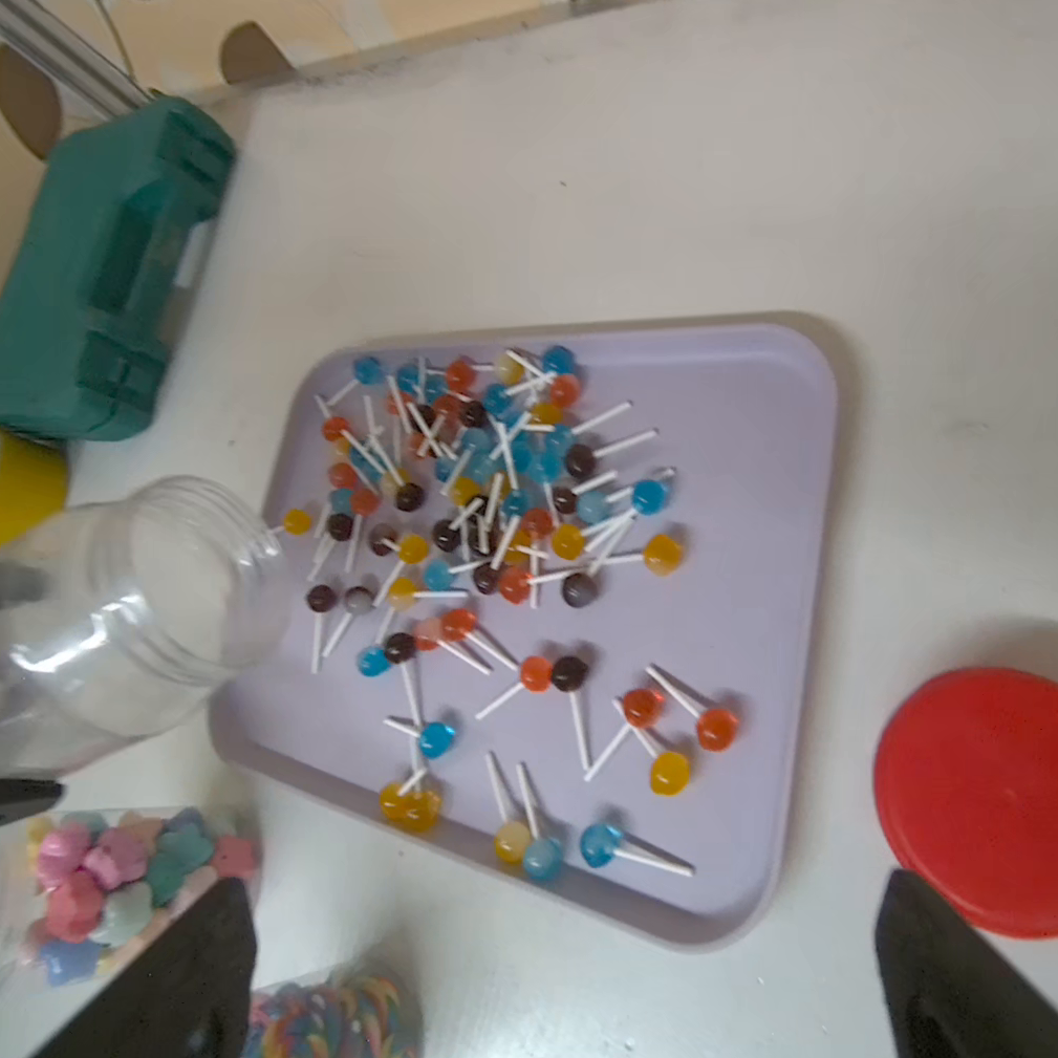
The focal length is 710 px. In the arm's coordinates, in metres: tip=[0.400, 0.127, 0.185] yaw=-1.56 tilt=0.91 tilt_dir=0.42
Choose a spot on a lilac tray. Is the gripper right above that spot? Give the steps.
Lilac tray: pixel (752, 451)
Going straight down, the gripper lands at: (780, 849)
Offset right in the picture: about 0.003 m
Offset up in the picture: about 0.137 m
Picture right, in the arm's axes = (cos(yaw), sin(yaw)) = (cos(-1.56), sin(-1.56)) = (0.011, -1.000)
Picture up, in the arm's axes = (-sin(yaw), cos(yaw)) = (1.000, 0.011)
Move = offset right * picture right + offset up * picture up = 0.003 * (0.011, -1.000) + 0.137 * (1.000, 0.011) = (0.137, -0.001) m
Goal = tip + move = (0.400, 0.127) + (0.137, -0.001) = (0.537, 0.126) m
Length of the move = sqrt(0.137^2 + (-0.001)^2) = 0.137 m
Lined up (within 0.02 m)? 0.137 >= 0.02, so no
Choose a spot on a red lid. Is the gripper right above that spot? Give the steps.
Red lid: pixel (1014, 802)
Going straight down, the gripper lands at: (780, 849)
Offset right in the picture: about 0.067 m
Offset up in the picture: about 0.014 m
Picture right, in the arm's axes = (cos(yaw), sin(yaw)) = (cos(-1.56), sin(-1.56)) = (0.011, -1.000)
Picture up, in the arm's axes = (-sin(yaw), cos(yaw)) = (1.000, 0.011)
Move = offset right * picture right + offset up * picture up = 0.067 * (0.011, -1.000) + 0.014 * (1.000, 0.011) = (0.015, -0.067) m
Goal = tip + move = (0.400, 0.127) + (0.015, -0.067) = (0.415, 0.060) m
Length of the move = sqrt(0.015^2 + (-0.067)^2) = 0.069 m
Lined up (within 0.02 m)? 0.069 >= 0.02, so no
